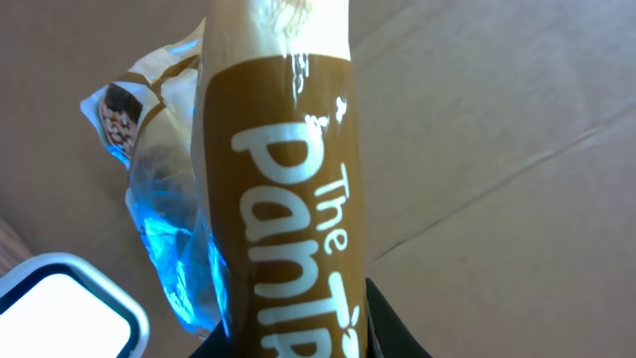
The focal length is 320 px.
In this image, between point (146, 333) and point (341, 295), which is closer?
point (341, 295)

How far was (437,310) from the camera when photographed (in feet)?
0.819

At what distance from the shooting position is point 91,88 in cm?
24.7

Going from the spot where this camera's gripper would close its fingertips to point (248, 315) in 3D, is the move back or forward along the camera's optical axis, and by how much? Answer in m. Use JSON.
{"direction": "back", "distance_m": 0.032}

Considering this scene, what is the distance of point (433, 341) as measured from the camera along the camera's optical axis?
0.835ft

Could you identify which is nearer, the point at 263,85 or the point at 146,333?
the point at 263,85

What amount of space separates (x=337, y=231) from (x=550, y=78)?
226 millimetres

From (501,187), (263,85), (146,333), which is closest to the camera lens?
(263,85)

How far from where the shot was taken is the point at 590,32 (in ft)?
0.676

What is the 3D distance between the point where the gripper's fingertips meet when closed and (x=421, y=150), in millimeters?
164

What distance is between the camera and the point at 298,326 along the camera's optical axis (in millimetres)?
62

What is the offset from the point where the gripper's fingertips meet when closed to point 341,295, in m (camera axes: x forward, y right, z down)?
(-0.030, 0.005, -0.011)

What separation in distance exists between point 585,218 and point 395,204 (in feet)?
0.439

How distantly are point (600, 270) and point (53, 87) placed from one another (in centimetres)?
43.5

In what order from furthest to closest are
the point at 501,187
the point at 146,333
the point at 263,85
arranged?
the point at 501,187, the point at 146,333, the point at 263,85

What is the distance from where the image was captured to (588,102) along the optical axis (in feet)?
0.700

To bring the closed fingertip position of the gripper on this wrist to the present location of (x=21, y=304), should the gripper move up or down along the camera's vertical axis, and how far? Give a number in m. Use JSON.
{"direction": "down", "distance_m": 0.030}

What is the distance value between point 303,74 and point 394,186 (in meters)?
0.187

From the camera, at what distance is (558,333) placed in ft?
0.796

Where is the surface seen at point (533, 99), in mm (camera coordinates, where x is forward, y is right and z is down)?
(217, 148, -53)

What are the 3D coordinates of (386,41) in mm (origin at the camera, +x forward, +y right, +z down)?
(220, 49, -93)

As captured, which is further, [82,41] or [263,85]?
[82,41]

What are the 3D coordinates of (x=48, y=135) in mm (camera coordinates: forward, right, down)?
(257, -215, -34)

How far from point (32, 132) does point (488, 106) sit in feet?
1.149

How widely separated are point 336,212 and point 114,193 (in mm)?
256

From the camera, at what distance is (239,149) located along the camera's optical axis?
61 millimetres

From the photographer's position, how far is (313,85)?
0.062 metres
